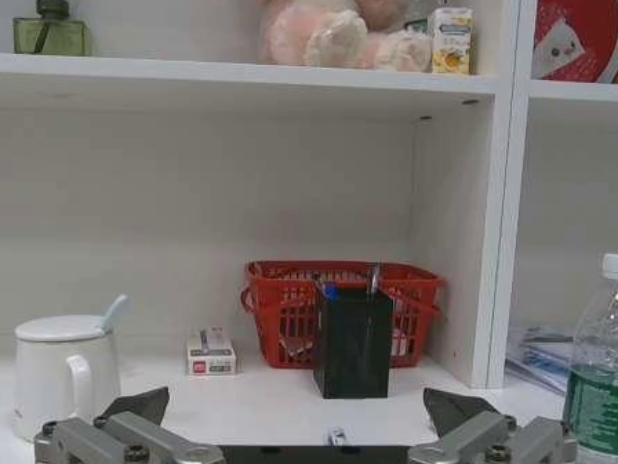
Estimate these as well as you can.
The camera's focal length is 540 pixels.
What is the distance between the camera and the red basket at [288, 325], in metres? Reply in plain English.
From the lens, the red basket at [288, 325] is about 0.651 m away.

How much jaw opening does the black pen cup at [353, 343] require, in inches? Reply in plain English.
The width of the black pen cup at [353, 343] is 3.0 in.

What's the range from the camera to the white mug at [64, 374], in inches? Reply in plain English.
The camera is separated from the white mug at [64, 374] by 17.4 in.

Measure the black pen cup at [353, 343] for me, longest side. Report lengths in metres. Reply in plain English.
The real-world length of the black pen cup at [353, 343] comes to approximately 0.133 m.

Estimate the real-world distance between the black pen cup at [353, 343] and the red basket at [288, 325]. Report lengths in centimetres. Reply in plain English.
The red basket at [288, 325] lies at a distance from the black pen cup at [353, 343] of about 10.7 cm.

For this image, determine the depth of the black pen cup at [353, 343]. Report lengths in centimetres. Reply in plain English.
The distance between the lens and the black pen cup at [353, 343] is 56.6 cm.

